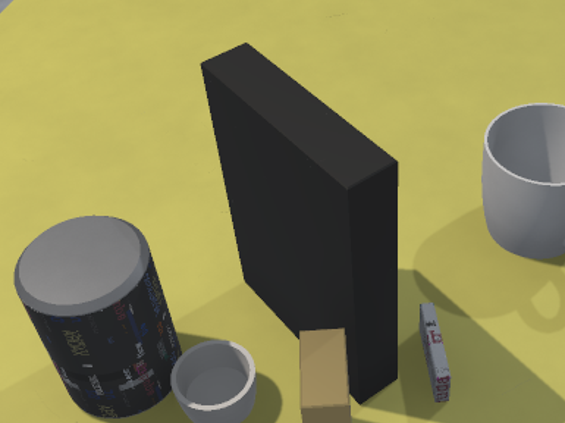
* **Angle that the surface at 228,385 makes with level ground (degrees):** 0°
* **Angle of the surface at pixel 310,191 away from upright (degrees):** 0°
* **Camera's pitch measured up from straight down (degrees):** 46°
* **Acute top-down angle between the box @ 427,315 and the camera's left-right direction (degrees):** 87°
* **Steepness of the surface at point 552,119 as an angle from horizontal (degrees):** 89°
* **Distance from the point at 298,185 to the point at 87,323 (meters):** 0.14m
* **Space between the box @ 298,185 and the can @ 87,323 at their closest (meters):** 0.06m
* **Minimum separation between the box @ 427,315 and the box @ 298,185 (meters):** 0.02m
